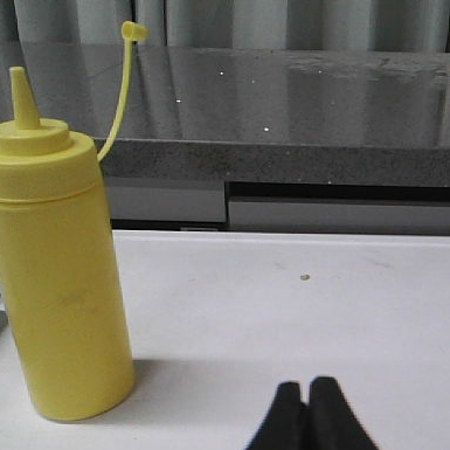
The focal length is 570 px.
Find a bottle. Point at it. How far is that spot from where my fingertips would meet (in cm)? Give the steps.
Where the fingertips would meet: at (320, 424), depth ≈ 11.7 cm
Bottle: at (41, 195), depth ≈ 28.5 cm
Ahead = object depth - fingertip depth = 28.5 - 11.7 = 16.8 cm
Right of the fingertips ≈ -13.3 cm
Down from the fingertips ≈ -6.7 cm
Total distance = √(ahead² + right² + down²) = √(16.8² + (-13.3)² + (-6.7)²) = 22.5 cm
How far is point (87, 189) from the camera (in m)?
0.297
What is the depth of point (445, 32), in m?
1.079
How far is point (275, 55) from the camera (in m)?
1.004
